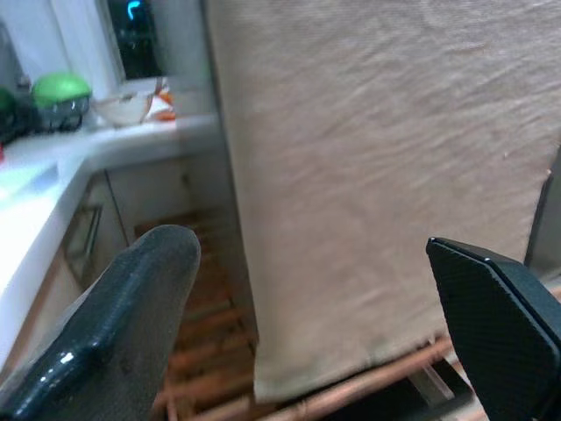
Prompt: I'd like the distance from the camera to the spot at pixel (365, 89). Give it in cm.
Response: 26.6 cm

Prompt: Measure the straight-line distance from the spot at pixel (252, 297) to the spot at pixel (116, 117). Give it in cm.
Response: 68.5 cm

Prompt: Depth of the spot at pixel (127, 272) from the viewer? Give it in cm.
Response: 7.0 cm

